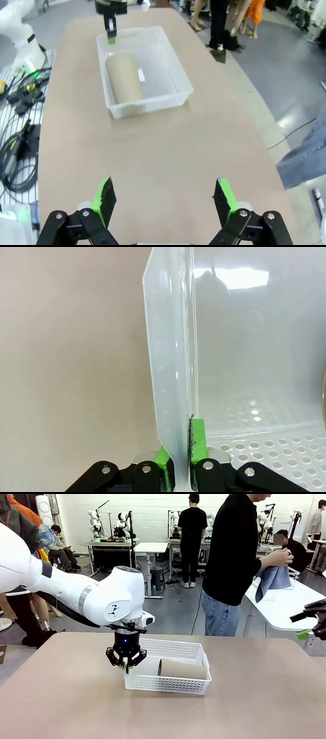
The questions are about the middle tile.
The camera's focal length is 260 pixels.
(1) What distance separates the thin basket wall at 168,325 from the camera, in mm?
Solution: 97 mm.
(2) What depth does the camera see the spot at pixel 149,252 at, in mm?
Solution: 181 mm.
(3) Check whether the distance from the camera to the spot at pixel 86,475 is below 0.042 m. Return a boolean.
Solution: False
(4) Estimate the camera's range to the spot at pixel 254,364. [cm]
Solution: 20.5 cm.
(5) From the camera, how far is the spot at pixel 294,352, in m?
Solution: 0.195 m.
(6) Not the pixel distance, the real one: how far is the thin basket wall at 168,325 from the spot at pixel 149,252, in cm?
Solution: 10.9 cm.
